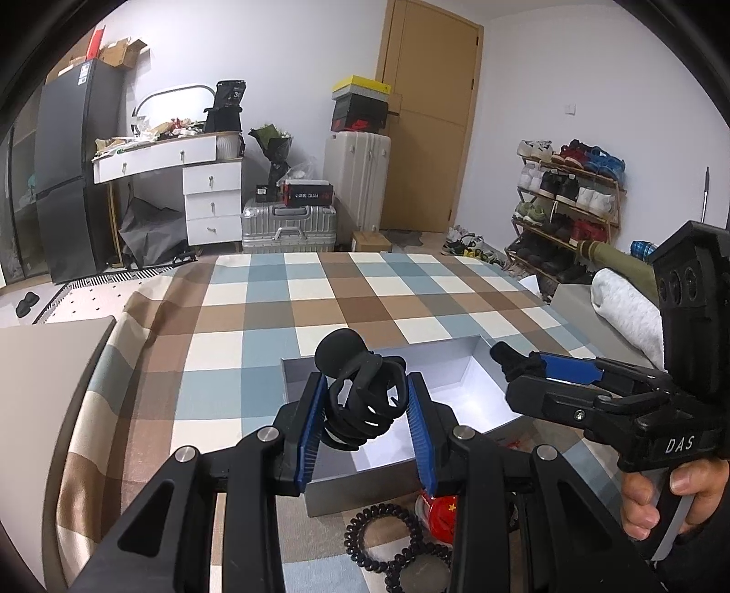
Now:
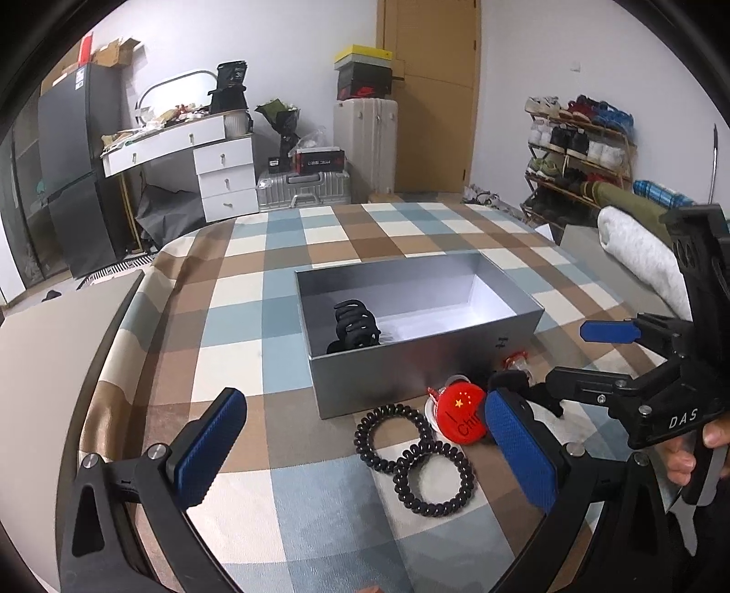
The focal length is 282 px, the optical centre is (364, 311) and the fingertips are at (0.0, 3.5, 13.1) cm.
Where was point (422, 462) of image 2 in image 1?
[414, 562]
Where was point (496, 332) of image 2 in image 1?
[495, 436]
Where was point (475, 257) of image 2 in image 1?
[473, 340]
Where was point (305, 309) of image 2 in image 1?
[290, 399]
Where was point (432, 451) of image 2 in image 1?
[423, 552]
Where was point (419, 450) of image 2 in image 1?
[411, 553]
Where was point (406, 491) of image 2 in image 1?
[397, 590]
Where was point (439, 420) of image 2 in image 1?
[430, 522]
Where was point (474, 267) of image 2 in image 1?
[470, 349]
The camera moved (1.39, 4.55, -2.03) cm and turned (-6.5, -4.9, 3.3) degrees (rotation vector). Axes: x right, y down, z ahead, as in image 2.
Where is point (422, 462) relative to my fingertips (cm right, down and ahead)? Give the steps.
In image 1: (414, 562)
Lens distortion: too large to triangulate
Depth by eye ~ 16.1 cm
Right of the camera ~ 3.7 cm
Down from the camera ~ 9.8 cm
Offset = (right, down, depth) - fingertips = (3.7, 9.8, 16.1) - (0.0, 3.5, 13.1) = (3.7, 6.3, 3.0) cm
Between the fingers? no
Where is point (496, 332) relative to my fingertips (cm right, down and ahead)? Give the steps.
In image 1: (495, 436)
Lens distortion: too large to triangulate
Depth by eye ~ 18.3 cm
Right of the camera ~ 9.3 cm
Down from the camera ~ 1.5 cm
Offset = (right, down, depth) - fingertips = (9.3, 1.5, 18.3) - (0.0, 3.5, 13.1) = (9.3, -2.0, 5.2) cm
Between the fingers? no
